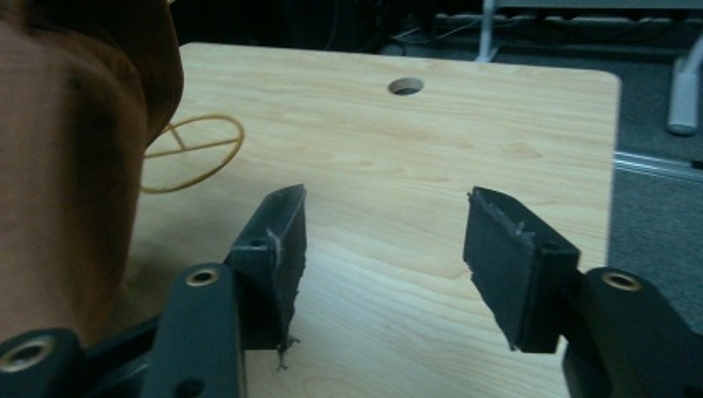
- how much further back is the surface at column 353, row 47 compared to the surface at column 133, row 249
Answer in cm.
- 138 cm
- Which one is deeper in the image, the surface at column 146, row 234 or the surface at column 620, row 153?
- the surface at column 620, row 153
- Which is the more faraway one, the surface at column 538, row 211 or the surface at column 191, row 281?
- the surface at column 538, row 211
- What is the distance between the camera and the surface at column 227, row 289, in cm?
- 6 cm
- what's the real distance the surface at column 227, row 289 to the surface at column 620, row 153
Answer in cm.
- 143 cm
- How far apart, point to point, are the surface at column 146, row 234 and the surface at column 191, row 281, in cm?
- 37 cm
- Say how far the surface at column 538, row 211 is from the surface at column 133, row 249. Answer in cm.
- 40 cm
